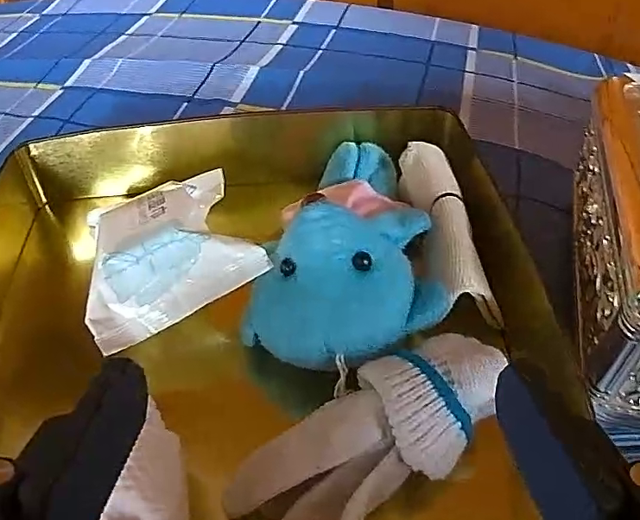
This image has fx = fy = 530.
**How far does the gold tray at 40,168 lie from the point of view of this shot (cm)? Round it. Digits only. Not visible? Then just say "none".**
30

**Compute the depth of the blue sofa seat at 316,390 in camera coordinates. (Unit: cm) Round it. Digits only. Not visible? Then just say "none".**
none

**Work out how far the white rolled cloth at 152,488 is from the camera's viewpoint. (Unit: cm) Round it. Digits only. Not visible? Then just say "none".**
17

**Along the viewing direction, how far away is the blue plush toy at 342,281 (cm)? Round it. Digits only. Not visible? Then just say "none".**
21

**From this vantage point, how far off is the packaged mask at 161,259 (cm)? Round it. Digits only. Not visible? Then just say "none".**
22

